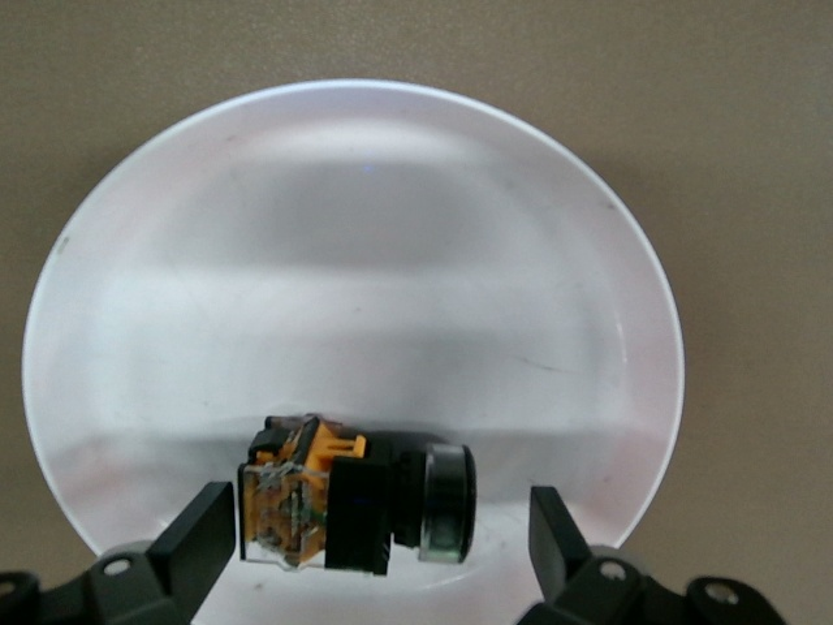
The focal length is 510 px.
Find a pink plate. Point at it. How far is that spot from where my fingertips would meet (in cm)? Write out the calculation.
Where the fingertips would meet: at (386, 498), depth ~ 16.4 cm
Pink plate: at (353, 235), depth ~ 14.4 cm
Ahead = object depth - fingertip depth = 14.4 - 16.4 = -2.0 cm
Right of the fingertips ~ -0.8 cm
Down from the fingertips ~ -8.2 cm
Straight-line distance = sqrt(ahead**2 + right**2 + down**2) = sqrt((-2.0)**2 + (-0.8)**2 + (-8.2)**2) = 8.5 cm
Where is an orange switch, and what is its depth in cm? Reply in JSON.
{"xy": [345, 509], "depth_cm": 13.8}
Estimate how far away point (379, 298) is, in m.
0.150
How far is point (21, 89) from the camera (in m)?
0.130
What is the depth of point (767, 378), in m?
0.169
